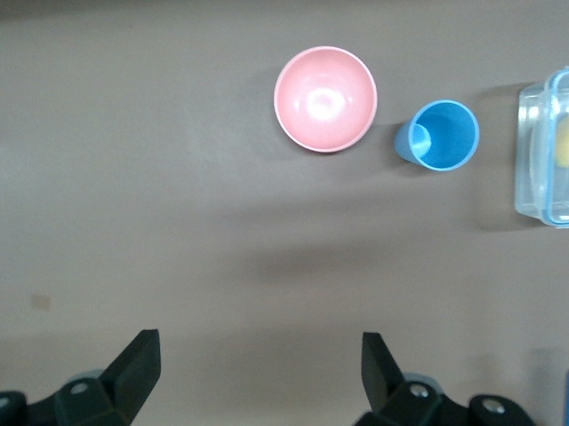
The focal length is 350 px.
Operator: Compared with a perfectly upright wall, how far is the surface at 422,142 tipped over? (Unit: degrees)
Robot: ~79°.
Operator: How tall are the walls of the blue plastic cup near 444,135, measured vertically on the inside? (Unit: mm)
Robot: ~98 millimetres.
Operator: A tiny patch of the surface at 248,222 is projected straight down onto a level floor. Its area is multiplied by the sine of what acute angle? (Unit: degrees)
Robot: ~90°.
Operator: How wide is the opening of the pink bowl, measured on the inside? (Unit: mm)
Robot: ~128 millimetres.
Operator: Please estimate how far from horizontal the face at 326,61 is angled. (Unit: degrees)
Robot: ~44°.
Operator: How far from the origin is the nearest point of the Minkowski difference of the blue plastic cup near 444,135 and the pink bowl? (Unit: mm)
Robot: ~34 millimetres.
